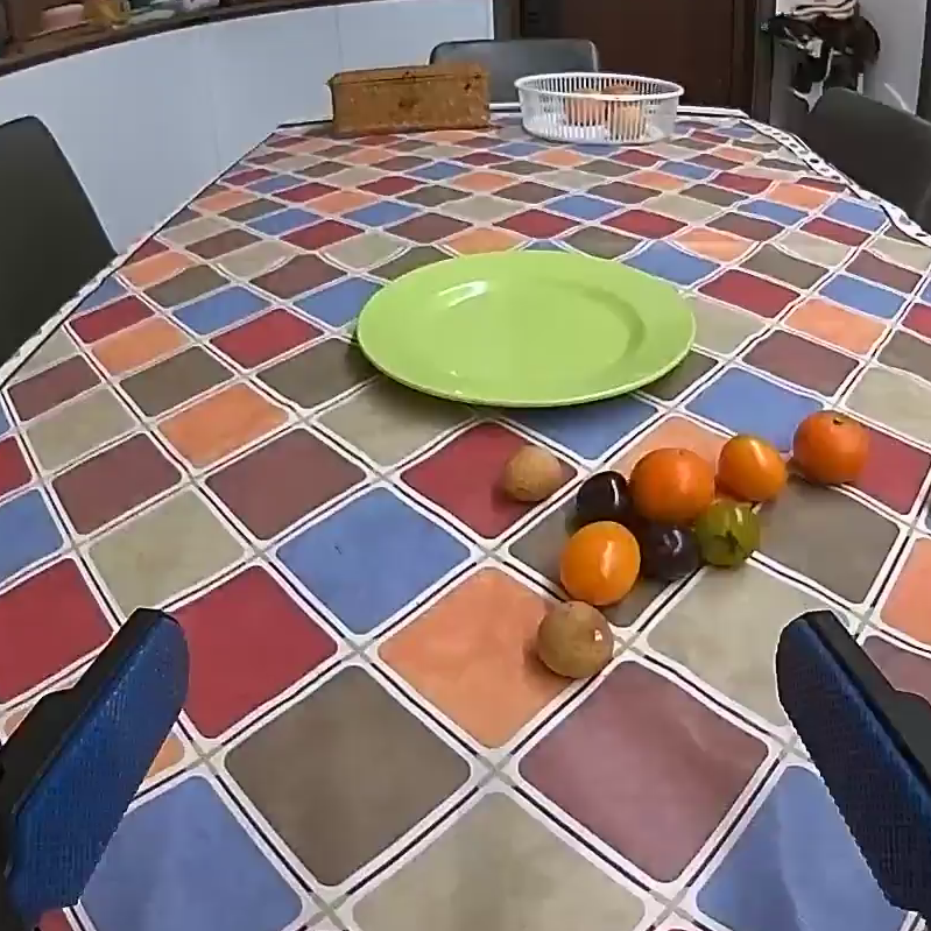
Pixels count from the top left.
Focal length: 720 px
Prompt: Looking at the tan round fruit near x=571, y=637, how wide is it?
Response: 28 mm

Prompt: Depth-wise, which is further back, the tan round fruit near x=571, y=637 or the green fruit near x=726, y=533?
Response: The green fruit

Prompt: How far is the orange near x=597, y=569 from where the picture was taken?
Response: 276 mm

